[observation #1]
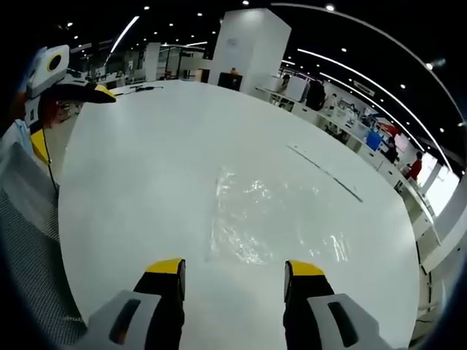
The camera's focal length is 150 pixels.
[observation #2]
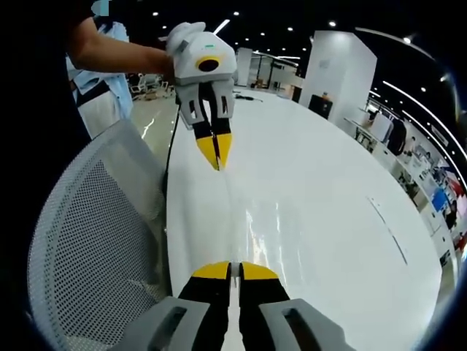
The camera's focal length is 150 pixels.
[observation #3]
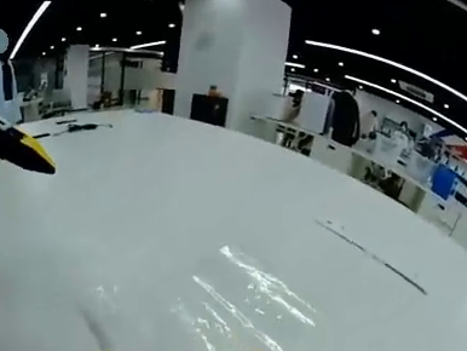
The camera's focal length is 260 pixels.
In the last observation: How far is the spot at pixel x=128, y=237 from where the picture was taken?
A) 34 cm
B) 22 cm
A)
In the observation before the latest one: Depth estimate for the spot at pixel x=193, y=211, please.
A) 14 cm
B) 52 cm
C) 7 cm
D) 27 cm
D)
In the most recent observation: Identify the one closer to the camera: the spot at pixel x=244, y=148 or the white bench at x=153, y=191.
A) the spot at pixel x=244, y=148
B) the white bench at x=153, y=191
B)
